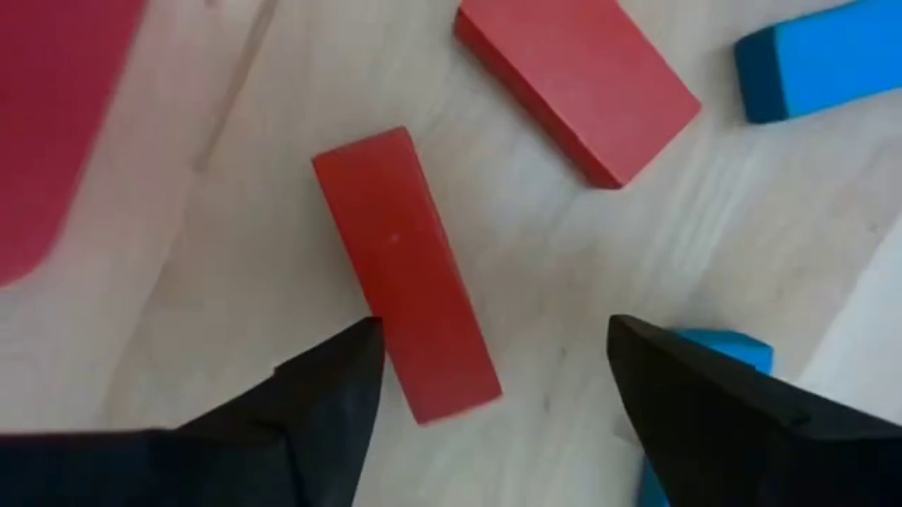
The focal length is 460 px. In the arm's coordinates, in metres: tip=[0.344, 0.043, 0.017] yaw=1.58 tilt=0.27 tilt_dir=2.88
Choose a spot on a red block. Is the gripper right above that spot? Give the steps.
Red block: pixel (406, 275)
Going straight down, the gripper lands at: (484, 312)
Offset right in the picture ≈ -0.022 m
Offset up in the picture ≈ 0.013 m
Picture right, in the arm's axes = (cos(yaw), sin(yaw)) = (cos(1.58), sin(1.58)) = (-0.009, 1.000)
Picture up, in the arm's axes = (-sin(yaw), cos(yaw)) = (-1.000, -0.009)
Move = offset right * picture right + offset up * picture up = -0.022 * (-0.009, 1.000) + 0.013 * (-1.000, -0.009) = (-0.013, -0.022) m
New position = tip + move = (0.344, 0.043) + (-0.013, -0.022) = (0.331, 0.021) m
Distance to move = sqrt((-0.013)^2 + (-0.022)^2) = 0.026 m
Lined up (within 0.02 m)? 0.026 >= 0.02, so no
